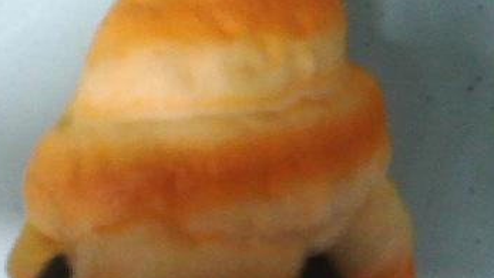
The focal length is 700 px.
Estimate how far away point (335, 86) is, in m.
0.119
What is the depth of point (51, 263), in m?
0.111
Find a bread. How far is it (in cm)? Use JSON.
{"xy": [215, 153], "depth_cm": 10.9}
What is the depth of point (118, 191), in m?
0.109
